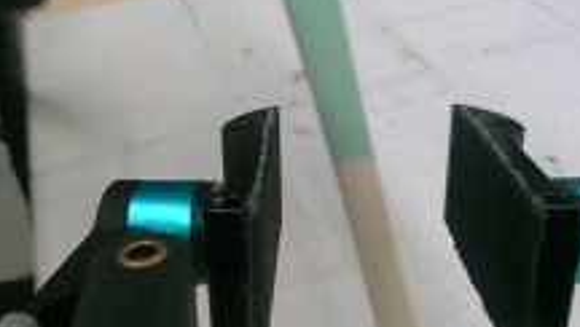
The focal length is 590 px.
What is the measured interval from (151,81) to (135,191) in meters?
0.31

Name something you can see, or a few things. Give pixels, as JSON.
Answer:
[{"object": "utensil", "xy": [328, 65]}]

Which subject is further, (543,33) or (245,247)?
(543,33)

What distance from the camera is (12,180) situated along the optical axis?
49.92 inches

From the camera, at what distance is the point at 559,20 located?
0.42 meters

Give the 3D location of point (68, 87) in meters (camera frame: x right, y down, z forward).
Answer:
(-0.143, -0.050, 0.379)

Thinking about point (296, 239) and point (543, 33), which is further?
point (543, 33)

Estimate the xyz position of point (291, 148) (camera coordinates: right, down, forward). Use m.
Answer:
(0.001, -0.008, 0.322)

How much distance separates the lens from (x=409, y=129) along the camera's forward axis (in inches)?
12.97

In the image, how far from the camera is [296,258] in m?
0.26

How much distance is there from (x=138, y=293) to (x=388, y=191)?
9.40 inches

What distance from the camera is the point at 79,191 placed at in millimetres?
304

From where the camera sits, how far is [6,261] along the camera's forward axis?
1.10m

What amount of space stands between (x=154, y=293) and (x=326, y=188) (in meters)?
0.23

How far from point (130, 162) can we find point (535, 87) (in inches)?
9.71

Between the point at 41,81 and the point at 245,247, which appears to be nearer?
the point at 245,247

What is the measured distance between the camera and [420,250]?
264mm

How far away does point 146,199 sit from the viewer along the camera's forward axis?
8.5 cm
